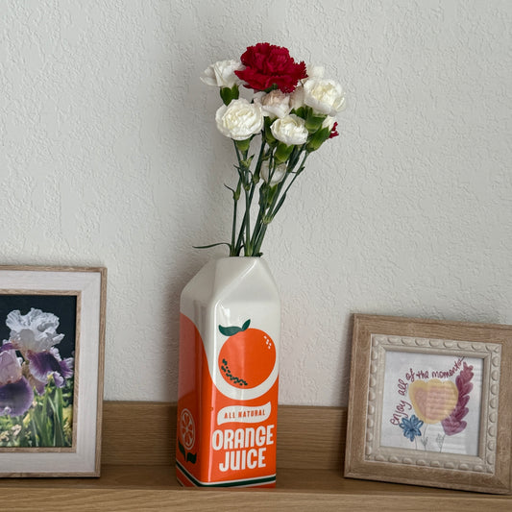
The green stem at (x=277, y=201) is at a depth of one thousand thirty-four millimetres.
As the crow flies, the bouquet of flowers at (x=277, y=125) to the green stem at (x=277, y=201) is one hundred thirty-three millimetres.
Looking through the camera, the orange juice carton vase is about nine hundred fifty-six millimetres away.
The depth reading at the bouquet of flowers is nine hundred twenty millimetres.
